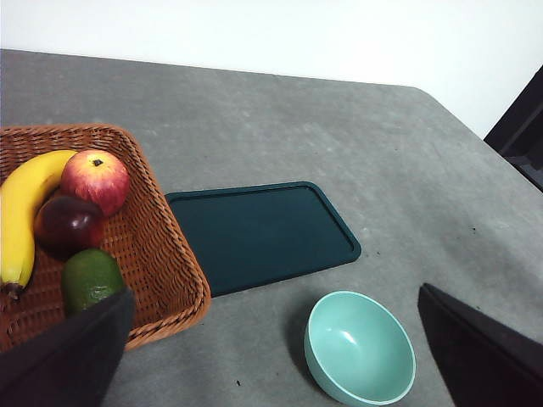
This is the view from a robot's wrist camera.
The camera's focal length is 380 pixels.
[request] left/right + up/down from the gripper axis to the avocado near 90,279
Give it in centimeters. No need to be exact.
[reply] left: 17, down: 11
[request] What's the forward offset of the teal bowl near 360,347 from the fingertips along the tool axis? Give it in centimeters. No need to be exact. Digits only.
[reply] 26
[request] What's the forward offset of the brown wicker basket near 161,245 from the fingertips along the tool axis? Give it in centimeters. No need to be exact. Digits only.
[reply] 26
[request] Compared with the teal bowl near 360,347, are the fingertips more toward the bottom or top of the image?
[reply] top
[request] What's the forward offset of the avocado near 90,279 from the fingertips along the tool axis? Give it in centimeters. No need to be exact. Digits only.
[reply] 19
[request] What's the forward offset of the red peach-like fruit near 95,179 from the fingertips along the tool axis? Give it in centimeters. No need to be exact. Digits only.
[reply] 28
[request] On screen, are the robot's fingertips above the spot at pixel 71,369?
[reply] yes
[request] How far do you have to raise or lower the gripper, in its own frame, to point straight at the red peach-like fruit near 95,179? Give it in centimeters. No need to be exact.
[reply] down: 5
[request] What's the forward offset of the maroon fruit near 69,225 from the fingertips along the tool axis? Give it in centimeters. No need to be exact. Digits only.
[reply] 23
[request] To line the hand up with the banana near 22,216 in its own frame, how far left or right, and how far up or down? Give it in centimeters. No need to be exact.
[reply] left: 25, down: 7
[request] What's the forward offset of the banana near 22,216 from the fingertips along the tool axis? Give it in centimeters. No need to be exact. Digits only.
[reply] 24
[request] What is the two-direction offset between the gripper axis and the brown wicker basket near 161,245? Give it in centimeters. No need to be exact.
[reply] left: 13, down: 11
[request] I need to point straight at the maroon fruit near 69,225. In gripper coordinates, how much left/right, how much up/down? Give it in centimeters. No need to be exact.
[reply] left: 20, down: 8
